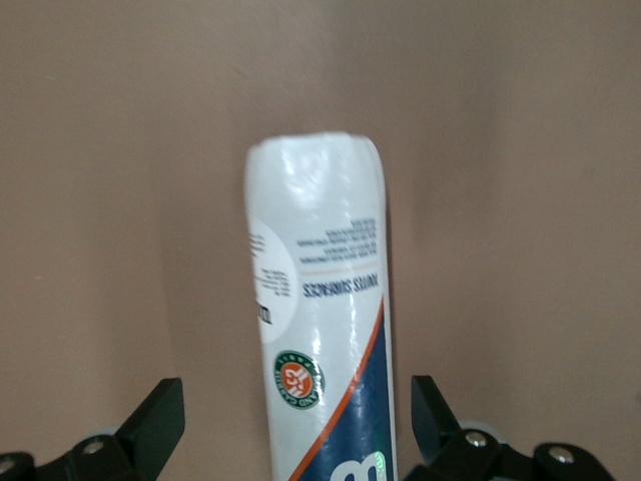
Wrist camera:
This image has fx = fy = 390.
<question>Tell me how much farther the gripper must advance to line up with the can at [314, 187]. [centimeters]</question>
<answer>3.4 centimeters</answer>
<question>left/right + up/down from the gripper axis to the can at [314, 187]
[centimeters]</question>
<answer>0.7 centimeters right, then 8.3 centimeters up</answer>
